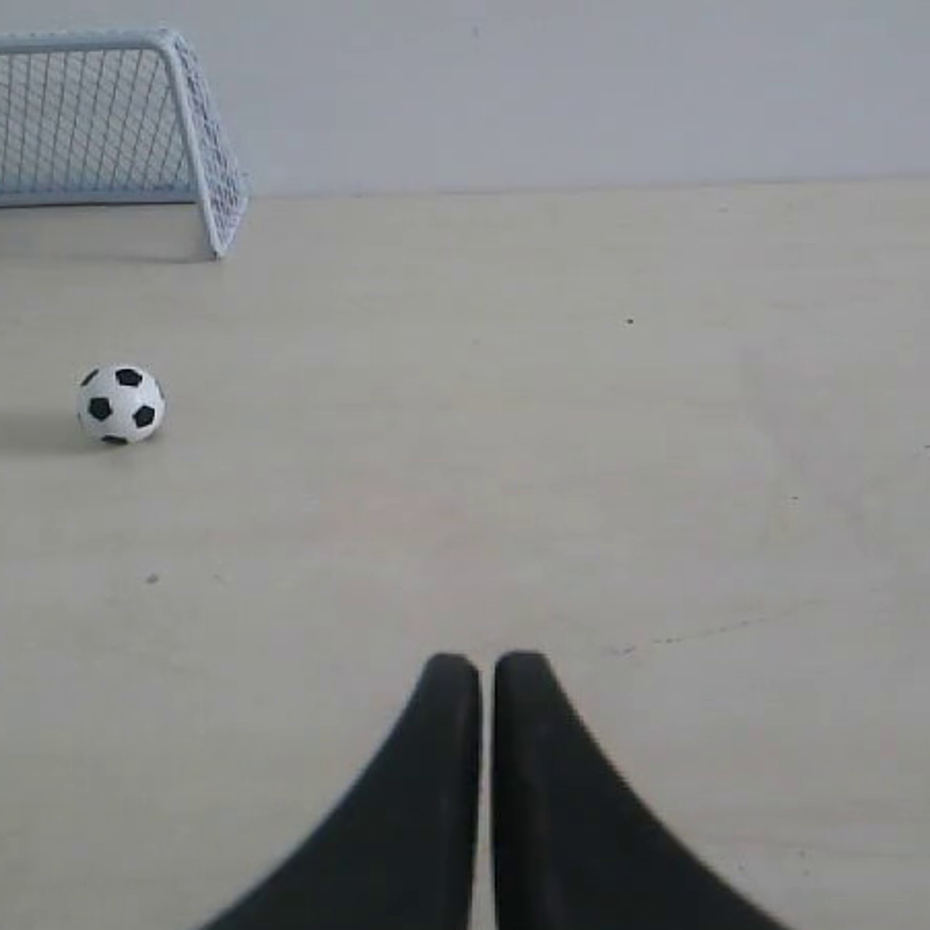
Say whether the soccer ball is left of the gripper. Reply YES or NO.
YES.

What forward advance puts the fingertips level with the soccer ball?
Approx. 31.0 cm.

